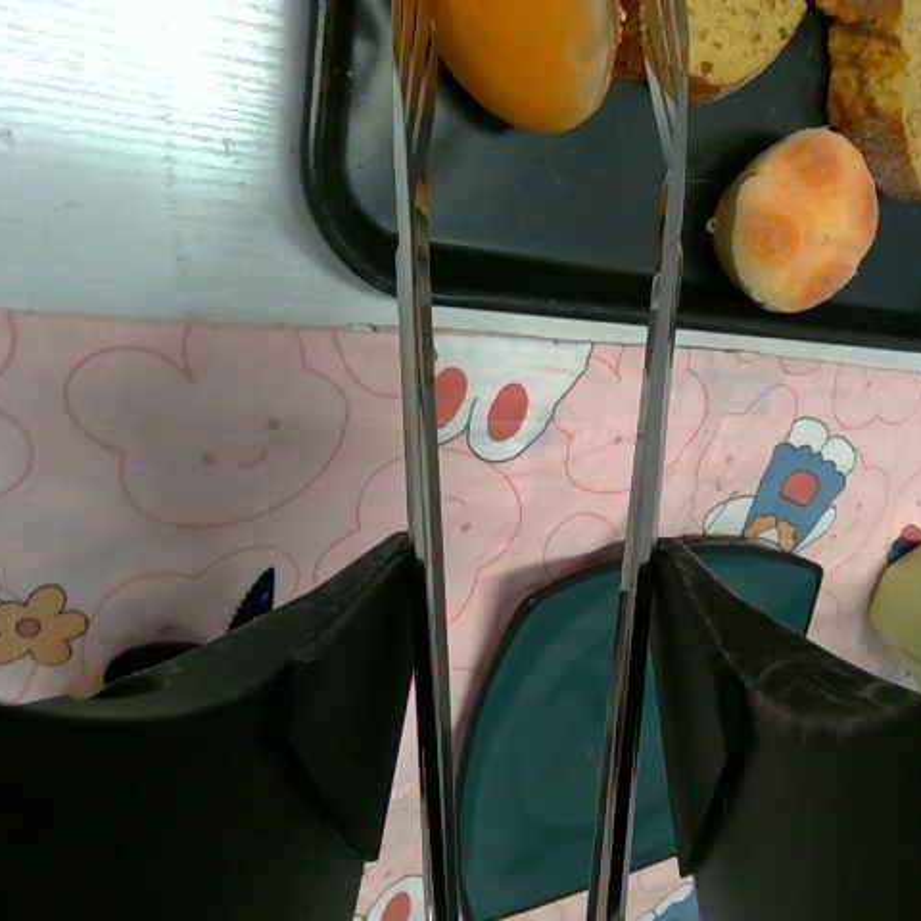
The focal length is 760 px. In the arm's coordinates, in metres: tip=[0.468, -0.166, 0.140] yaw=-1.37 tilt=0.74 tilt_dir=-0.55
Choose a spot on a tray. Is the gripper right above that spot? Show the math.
Tray: at (543, 221)
Going straight down, the gripper lands at: (356, 406)
Gap right in the picture ≈ 0.069 m
Gap up in the picture ≈ 0.055 m
Picture right, in the arm's axes = (cos(yaw), sin(yaw)) = (cos(-1.37), sin(-1.37)) = (0.199, -0.980)
Picture up, in the arm's axes = (-sin(yaw), cos(yaw)) = (0.980, 0.199)
Move = gap right × picture right + gap up × picture up = 0.069 × (0.199, -0.980) + 0.055 × (0.980, 0.199) = (0.068, -0.057) m
New position = tip + move = (0.468, -0.166) + (0.068, -0.057) = (0.536, -0.223) m
Length of the move = √(0.068² + (-0.057)²) = 0.089 m
Lined up (within 0.02 m)? 0.089 ≥ 0.02, so no
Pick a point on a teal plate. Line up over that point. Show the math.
Teal plate: at (530, 766)
Going straight down, the gripper lands at: (356, 406)
Gap right in the picture ≈ 0.056 m
Gap up in the picture ≈ -0.166 m
Picture right, in the arm's axes = (cos(yaw), sin(yaw)) = (cos(-1.37), sin(-1.37)) = (0.199, -0.980)
Picture up, in the arm's axes = (-sin(yaw), cos(yaw)) = (0.980, 0.199)
Move = gap right × picture right + gap up × picture up = 0.056 × (0.199, -0.980) + (-0.166) × (0.980, 0.199) = (-0.152, -0.088) m
New position = tip + move = (0.468, -0.166) + (-0.152, -0.088) = (0.316, -0.254) m
Length of the move = √((-0.152)² + (-0.088)²) = 0.176 m
Lined up already (within 0.02 m)? 0.176 ≥ 0.02, so no
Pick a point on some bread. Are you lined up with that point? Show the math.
Bread: at (914, 91)
Going straight down, the gripper lands at: (356, 406)
Gap right in the picture ≈ 0.213 m
Gap up in the picture ≈ 0.100 m
Picture right, in the arm's axes = (cos(yaw), sin(yaw)) = (cos(-1.37), sin(-1.37)) = (0.199, -0.980)
Picture up, in the arm's axes = (-sin(yaw), cos(yaw)) = (0.980, 0.199)
Move = gap right × picture right + gap up × picture up = 0.213 × (0.199, -0.980) + 0.100 × (0.980, 0.199) = (0.140, -0.189) m
New position = tip + move = (0.468, -0.166) + (0.140, -0.189) = (0.608, -0.355) m
Length of the move = √(0.140² + (-0.189)²) = 0.235 m
Lined up (within 0.02 m)? 0.235 ≥ 0.02, so no
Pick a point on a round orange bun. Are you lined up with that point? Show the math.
Round orange bun: at (795, 225)
Going straight down, the gripper lands at: (356, 406)
Gap right in the picture ≈ 0.150 m
Gap up in the picture ≈ 0.053 m
Picture right, in the arm's axes = (cos(yaw), sin(yaw)) = (cos(-1.37), sin(-1.37)) = (0.199, -0.980)
Picture up, in the arm's axes = (-sin(yaw), cos(yaw)) = (0.980, 0.199)
Move = gap right × picture right + gap up × picture up = 0.150 × (0.199, -0.980) + 0.053 × (0.980, 0.199) = (0.082, -0.136) m
New position = tip + move = (0.468, -0.166) + (0.082, -0.136) = (0.550, -0.302) m
Length of the move = √(0.082² + (-0.136)²) = 0.159 m
Lined up (within 0.02 m)? 0.159 ≥ 0.02, so no
